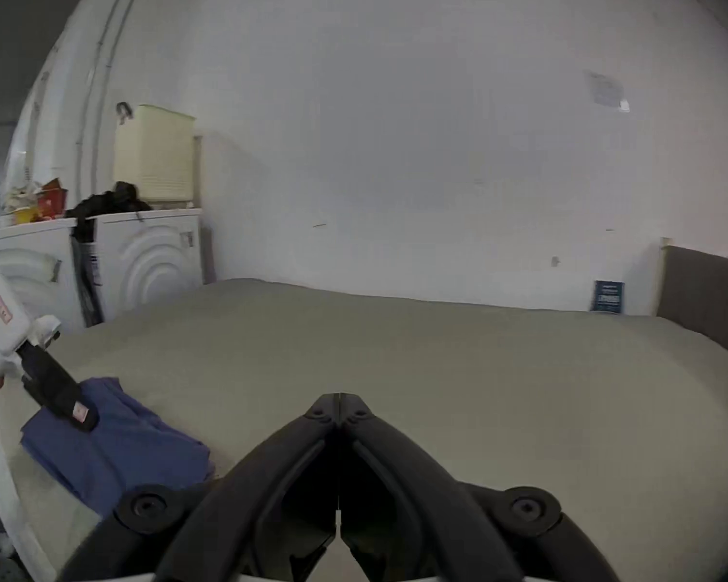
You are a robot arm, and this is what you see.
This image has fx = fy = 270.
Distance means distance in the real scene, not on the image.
Question: distance between the point at (x=307, y=72) and the point at (x=340, y=215)?
Answer: 68.9 cm

Question: How far does the point at (x=327, y=226) lie from the point of view of this shot?
Answer: 111.1 cm

Question: Guess how far the point at (x=218, y=466) is from the lens.
Answer: 26.6 cm

Question: i need the depth for the point at (x=307, y=72)
Answer: 94.6 cm

